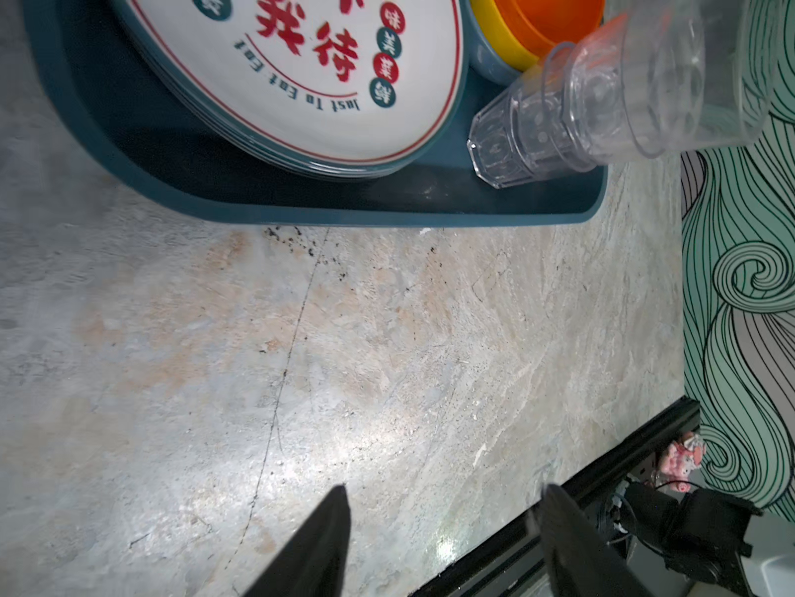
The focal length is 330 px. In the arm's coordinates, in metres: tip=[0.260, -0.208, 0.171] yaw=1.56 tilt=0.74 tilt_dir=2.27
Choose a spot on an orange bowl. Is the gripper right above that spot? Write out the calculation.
Orange bowl: pixel (566, 19)
Spot straight below the gripper: (303, 385)
Error right in the image ≈ 0.185 m
Error up in the image ≈ 0.263 m
Image right, in the arm's axes = (cos(yaw), sin(yaw)) = (cos(1.56), sin(1.56)) = (0.011, 1.000)
Image up, in the arm's axes = (-sin(yaw), cos(yaw)) = (-1.000, 0.011)
Move = error right × image right + error up × image up = 0.185 × (0.011, 1.000) + 0.263 × (-1.000, 0.011) = (-0.261, 0.188) m
Goal = tip + move = (0.260, -0.208) + (-0.261, 0.188) = (-0.001, -0.020) m
Length of the move = √((-0.261)² + 0.188²) = 0.322 m
Lined up (within 0.02 m)? 0.322 ≥ 0.02, so no
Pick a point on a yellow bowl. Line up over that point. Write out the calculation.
Yellow bowl: pixel (519, 58)
Spot straight below the gripper: (303, 385)
Error right in the image ≈ 0.147 m
Error up in the image ≈ 0.228 m
Image right, in the arm's axes = (cos(yaw), sin(yaw)) = (cos(1.56), sin(1.56)) = (0.011, 1.000)
Image up, in the arm's axes = (-sin(yaw), cos(yaw)) = (-1.000, 0.011)
Move = error right × image right + error up × image up = 0.147 × (0.011, 1.000) + 0.228 × (-1.000, 0.011) = (-0.226, 0.150) m
Goal = tip + move = (0.260, -0.208) + (-0.226, 0.150) = (0.034, -0.058) m
Length of the move = √((-0.226)² + 0.150²) = 0.271 m
Lined up before moving (within 0.02 m)? 0.271 ≥ 0.02, so no
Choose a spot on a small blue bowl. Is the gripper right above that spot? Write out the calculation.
Small blue bowl: pixel (487, 63)
Spot straight below the gripper: (303, 385)
Error right in the image ≈ 0.133 m
Error up in the image ≈ 0.230 m
Image right, in the arm's axes = (cos(yaw), sin(yaw)) = (cos(1.56), sin(1.56)) = (0.011, 1.000)
Image up, in the arm's axes = (-sin(yaw), cos(yaw)) = (-1.000, 0.011)
Move = error right × image right + error up × image up = 0.133 × (0.011, 1.000) + 0.230 × (-1.000, 0.011) = (-0.229, 0.136) m
Goal = tip + move = (0.260, -0.208) + (-0.229, 0.136) = (0.031, -0.072) m
Length of the move = √((-0.229)² + 0.136²) = 0.266 m
Lined up (within 0.02 m)? 0.266 ≥ 0.02, so no
